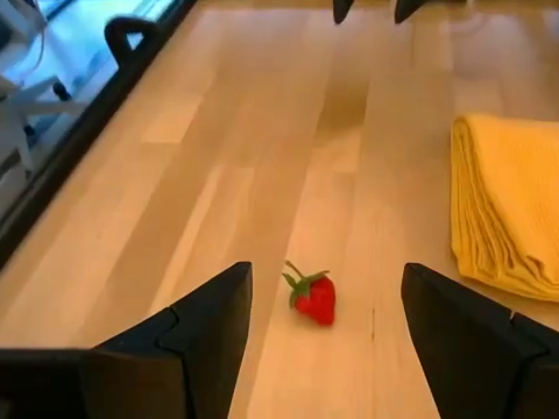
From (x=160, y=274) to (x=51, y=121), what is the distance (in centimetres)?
214.7

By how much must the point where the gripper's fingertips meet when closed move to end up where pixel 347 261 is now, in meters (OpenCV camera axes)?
(0.040, 0.021, 0.191)

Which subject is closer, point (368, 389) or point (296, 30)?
point (368, 389)

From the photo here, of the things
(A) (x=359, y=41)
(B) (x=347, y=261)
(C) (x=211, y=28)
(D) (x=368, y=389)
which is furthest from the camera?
(C) (x=211, y=28)

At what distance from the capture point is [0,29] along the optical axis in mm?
1433

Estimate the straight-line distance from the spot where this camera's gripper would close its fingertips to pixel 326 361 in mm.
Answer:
170

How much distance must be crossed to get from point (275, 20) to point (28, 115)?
202.5 centimetres

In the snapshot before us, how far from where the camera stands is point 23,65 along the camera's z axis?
62.52 inches

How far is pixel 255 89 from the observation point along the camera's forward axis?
0.454 m

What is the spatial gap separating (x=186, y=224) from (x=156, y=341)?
28.6 cm

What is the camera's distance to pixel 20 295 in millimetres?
320

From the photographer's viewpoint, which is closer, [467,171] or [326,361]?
[326,361]

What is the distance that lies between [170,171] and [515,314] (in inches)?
14.10

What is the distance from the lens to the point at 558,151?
0.305 metres

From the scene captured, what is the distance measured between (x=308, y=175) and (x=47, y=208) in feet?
0.842

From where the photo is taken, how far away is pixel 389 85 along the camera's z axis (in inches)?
16.87

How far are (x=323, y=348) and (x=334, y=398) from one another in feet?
0.108

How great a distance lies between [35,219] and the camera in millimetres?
367

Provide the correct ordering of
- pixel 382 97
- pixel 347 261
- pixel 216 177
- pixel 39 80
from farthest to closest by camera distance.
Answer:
pixel 39 80, pixel 382 97, pixel 216 177, pixel 347 261

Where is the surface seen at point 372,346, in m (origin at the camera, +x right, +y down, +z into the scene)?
(0.064, 0.095, 0.257)

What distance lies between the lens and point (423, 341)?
0.293 ft

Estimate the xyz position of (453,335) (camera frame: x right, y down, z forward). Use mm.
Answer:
(36, 26, 75)

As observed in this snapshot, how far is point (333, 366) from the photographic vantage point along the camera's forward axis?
25.3 cm

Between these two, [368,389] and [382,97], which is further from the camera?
[382,97]

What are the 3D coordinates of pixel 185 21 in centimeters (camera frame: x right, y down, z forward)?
(-14.2, -28.6, 57.9)

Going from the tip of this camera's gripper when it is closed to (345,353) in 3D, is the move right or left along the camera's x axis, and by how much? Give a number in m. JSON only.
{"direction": "right", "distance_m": 0.031}

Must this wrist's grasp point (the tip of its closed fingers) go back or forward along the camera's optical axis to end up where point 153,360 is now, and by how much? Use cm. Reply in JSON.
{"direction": "back", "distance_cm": 5.4}
